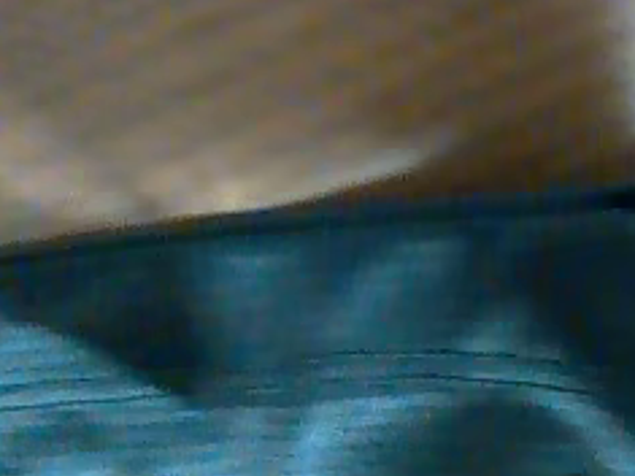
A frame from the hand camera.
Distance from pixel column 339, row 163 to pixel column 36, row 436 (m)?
~0.056 m
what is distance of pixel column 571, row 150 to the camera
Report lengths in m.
~0.104 m
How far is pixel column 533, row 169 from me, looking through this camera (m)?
~0.106 m
